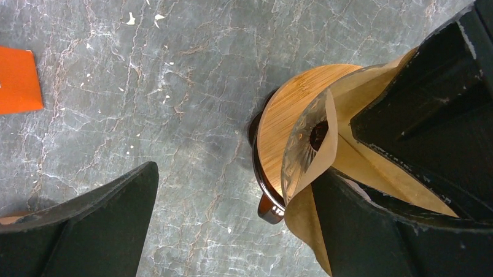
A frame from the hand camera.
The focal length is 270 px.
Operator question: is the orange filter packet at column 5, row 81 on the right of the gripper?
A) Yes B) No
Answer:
B
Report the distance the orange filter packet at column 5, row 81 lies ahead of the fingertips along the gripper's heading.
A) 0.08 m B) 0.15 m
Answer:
A
